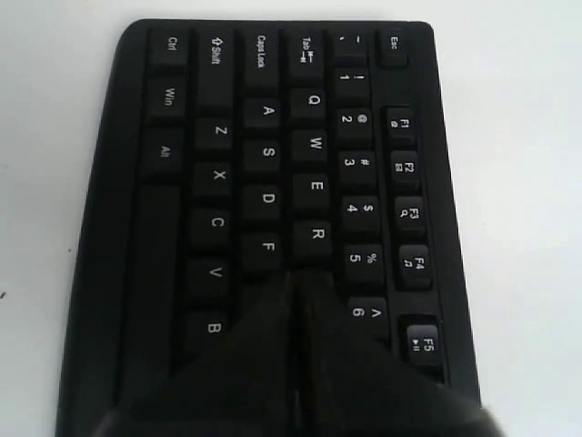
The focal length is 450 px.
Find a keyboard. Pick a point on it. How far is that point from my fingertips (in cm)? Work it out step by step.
Where the fingertips would meet: at (296, 326), depth ~ 12.0 cm
Keyboard: at (267, 147), depth ~ 17.7 cm
Ahead = object depth - fingertip depth = 17.7 - 12.0 = 5.7 cm
Right of the fingertips ~ -1.1 cm
Down from the fingertips ~ -5.4 cm
Straight-line distance = sqrt(ahead**2 + right**2 + down**2) = sqrt(5.7**2 + (-1.1)**2 + (-5.4)**2) = 7.9 cm
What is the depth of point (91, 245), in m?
0.17
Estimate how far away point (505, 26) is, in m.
0.23
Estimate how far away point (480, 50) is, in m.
0.22
